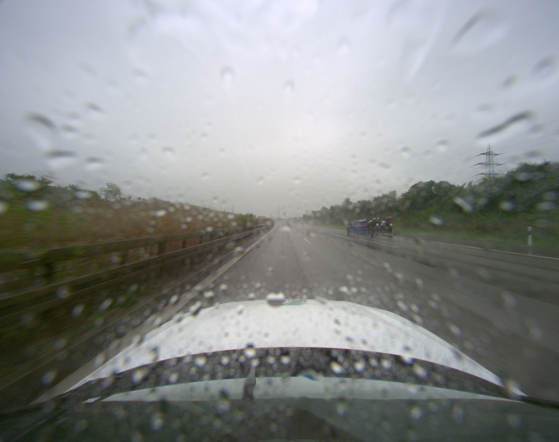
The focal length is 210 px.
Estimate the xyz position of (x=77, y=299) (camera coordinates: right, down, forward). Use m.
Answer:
(-2.85, 1.08, 2.89)

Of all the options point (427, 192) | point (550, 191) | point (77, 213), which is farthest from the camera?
point (427, 192)

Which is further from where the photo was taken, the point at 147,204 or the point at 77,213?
the point at 147,204

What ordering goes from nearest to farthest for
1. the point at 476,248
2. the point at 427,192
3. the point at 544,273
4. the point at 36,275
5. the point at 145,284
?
the point at 36,275 → the point at 145,284 → the point at 544,273 → the point at 476,248 → the point at 427,192

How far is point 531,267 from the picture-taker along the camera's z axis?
6.21 meters

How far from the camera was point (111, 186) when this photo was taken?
115ft

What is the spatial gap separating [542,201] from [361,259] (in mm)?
18640

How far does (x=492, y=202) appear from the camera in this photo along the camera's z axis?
19736 millimetres

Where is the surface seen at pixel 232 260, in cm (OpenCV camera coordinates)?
(-199, 158, 818)

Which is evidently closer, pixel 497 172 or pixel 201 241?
pixel 201 241

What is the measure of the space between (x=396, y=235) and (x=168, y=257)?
1488cm

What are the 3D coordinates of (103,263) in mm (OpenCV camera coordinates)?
(-3216, 762, 3734)

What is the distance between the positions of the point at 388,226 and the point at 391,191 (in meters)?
25.6

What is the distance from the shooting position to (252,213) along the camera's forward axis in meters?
20.6

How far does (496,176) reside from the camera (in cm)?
2013

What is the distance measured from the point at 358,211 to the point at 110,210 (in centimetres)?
5730

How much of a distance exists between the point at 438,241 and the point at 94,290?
50.4ft

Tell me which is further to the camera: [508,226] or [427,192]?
[427,192]

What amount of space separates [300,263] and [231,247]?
15.2ft

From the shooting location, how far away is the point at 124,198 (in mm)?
5288

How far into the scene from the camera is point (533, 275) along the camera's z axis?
18.6 ft

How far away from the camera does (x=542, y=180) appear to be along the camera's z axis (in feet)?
52.0

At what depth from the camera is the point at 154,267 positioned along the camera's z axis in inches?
184
